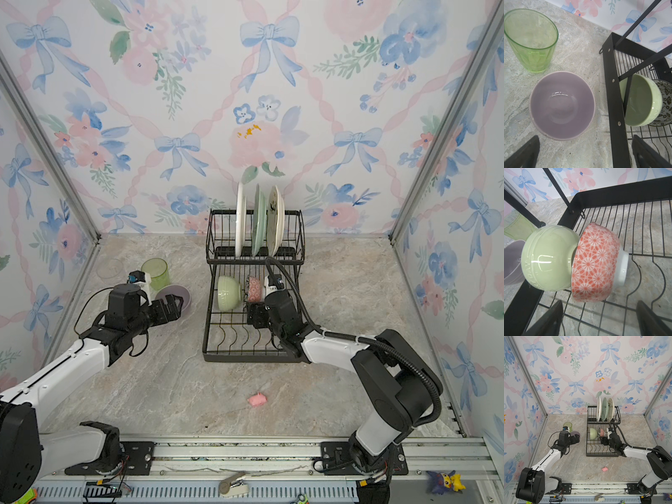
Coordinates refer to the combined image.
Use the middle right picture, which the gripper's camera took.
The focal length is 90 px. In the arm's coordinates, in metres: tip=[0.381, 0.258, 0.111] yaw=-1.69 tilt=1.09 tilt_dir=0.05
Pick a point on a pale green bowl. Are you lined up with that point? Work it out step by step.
Pale green bowl: at (548, 258)
Spot straight below the gripper: (614, 311)
Offset right in the image ≈ -0.066 m
Offset up in the image ≈ 0.055 m
Image right, in the arm's axes = (cos(yaw), sin(yaw)) = (cos(-1.69), sin(-1.69)) = (-0.119, -0.993)
Image up, in the arm's axes = (-sin(yaw), cos(yaw)) = (0.993, -0.119)
Move = offset right · image right + offset up · image up = -0.066 · (-0.119, -0.993) + 0.055 · (0.993, -0.119) = (0.062, 0.059) m
Target = tip + move = (0.381, 0.258) + (0.062, 0.059) = (0.443, 0.317) m
Distance to move = √(0.062² + 0.059²) = 0.086 m
Lined up (within 0.02 m)? 0.086 ≥ 0.02, so no
